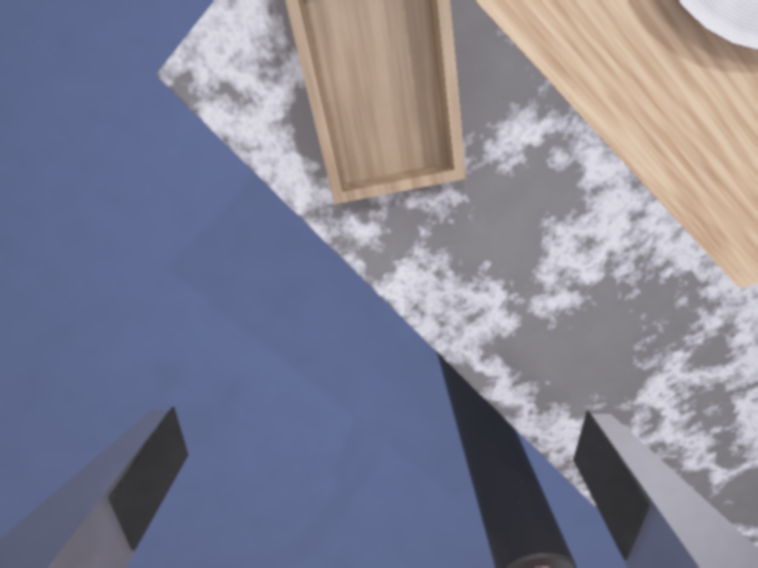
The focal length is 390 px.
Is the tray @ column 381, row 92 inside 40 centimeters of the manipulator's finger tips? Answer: yes
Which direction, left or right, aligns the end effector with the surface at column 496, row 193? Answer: right
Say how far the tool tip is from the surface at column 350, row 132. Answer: 20.1 centimeters
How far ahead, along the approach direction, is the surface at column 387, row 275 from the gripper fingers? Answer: 19.5 centimeters
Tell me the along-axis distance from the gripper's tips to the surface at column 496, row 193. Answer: 19.9 centimeters
